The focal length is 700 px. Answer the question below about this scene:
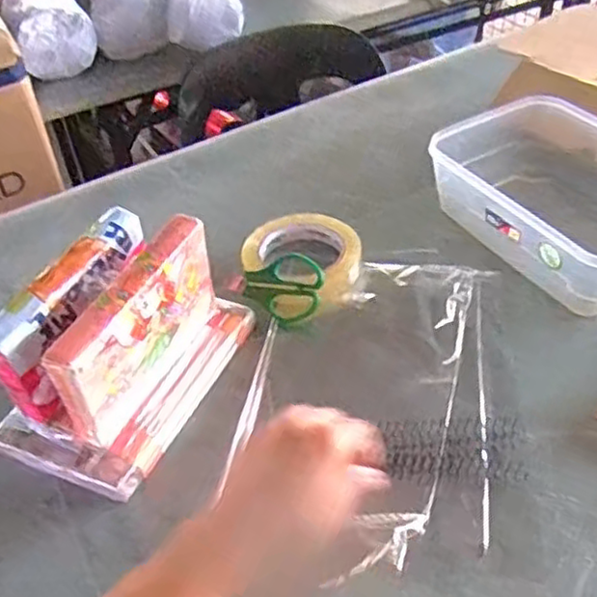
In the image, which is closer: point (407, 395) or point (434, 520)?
point (434, 520)

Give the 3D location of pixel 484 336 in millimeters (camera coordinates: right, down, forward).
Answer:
(150, 30, 557)

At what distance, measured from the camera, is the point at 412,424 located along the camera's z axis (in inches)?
19.57

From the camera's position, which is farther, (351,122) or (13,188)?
(13,188)

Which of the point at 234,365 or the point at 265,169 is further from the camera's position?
the point at 265,169

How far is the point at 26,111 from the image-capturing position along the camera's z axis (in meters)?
1.088

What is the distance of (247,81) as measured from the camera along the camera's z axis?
129.9cm

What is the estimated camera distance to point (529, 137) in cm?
69.3

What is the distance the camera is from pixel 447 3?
1490 mm

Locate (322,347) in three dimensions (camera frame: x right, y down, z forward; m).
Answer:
(0.019, 0.040, 0.558)

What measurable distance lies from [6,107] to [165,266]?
729mm

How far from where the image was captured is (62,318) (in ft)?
1.557

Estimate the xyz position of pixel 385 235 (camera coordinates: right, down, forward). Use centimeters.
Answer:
(8.3, -6.0, 66.5)

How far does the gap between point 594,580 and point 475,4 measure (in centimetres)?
143.6

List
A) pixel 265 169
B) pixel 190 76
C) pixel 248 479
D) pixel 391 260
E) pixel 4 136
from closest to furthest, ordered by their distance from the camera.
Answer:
pixel 248 479 < pixel 391 260 < pixel 265 169 < pixel 4 136 < pixel 190 76

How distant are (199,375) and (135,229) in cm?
12.3

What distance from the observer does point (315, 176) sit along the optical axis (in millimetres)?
753

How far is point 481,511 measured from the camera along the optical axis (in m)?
0.447

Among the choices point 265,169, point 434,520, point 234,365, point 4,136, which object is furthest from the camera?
point 4,136

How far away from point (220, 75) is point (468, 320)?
0.856 m

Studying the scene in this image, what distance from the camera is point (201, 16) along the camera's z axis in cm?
126.5

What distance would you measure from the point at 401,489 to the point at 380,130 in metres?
0.470

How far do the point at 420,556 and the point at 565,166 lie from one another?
0.428m
